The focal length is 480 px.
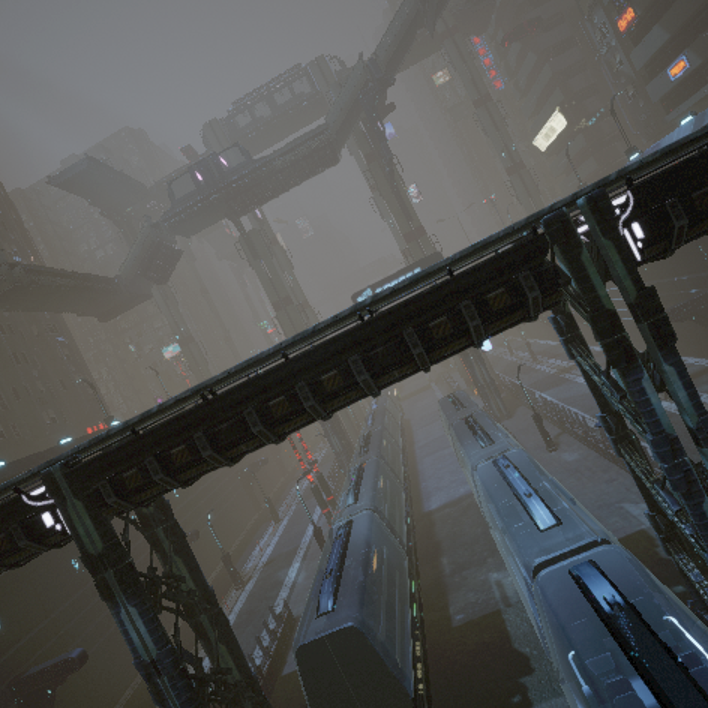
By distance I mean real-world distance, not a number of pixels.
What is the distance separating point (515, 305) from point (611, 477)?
1750 cm

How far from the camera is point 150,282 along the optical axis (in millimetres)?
50443

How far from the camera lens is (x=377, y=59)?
42599 millimetres

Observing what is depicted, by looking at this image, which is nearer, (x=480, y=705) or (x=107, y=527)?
(x=107, y=527)

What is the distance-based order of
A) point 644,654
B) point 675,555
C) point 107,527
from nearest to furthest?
point 644,654 → point 107,527 → point 675,555

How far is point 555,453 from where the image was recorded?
2945cm

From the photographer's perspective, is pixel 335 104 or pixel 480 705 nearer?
pixel 480 705

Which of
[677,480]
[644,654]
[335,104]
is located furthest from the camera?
[335,104]

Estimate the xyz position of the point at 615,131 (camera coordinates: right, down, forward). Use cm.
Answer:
(3040, -2591, 5682)

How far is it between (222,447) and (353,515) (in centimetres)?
1152

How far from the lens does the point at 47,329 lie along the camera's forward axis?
47276mm

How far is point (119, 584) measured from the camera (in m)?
11.9

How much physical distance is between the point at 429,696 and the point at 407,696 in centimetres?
291

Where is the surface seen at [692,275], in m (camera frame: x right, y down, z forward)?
(20.75, -4.83, 30.09)

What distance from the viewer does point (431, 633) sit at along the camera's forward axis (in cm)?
2050

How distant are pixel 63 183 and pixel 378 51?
118ft

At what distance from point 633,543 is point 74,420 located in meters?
48.1

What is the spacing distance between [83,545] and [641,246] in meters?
14.8

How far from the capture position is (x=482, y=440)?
21.1m

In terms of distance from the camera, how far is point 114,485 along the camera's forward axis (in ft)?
37.1

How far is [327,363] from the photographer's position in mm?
10846

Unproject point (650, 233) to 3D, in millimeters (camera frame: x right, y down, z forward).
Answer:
(6035, -2461, 9976)

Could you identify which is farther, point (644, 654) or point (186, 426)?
point (186, 426)
